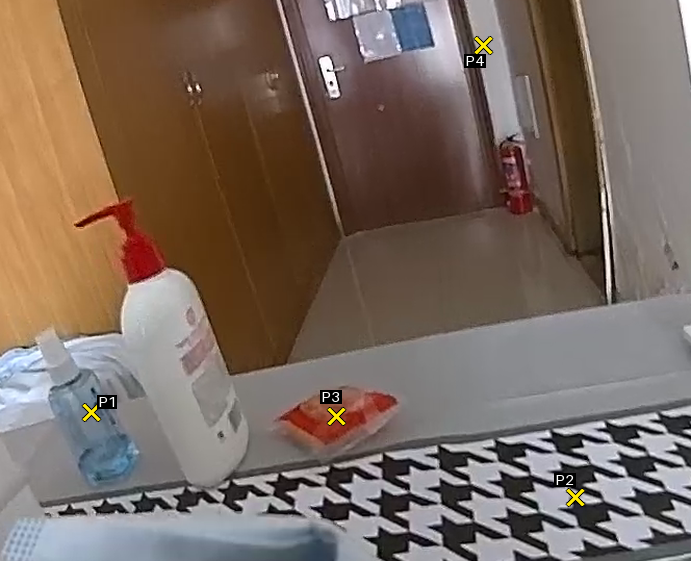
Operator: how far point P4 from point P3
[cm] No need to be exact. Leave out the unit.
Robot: 357
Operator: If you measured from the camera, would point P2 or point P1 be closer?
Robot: point P2
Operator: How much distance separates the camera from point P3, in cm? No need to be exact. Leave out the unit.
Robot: 41
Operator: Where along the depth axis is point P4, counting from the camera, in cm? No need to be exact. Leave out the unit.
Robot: 355
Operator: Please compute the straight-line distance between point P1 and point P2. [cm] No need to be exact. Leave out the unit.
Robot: 35
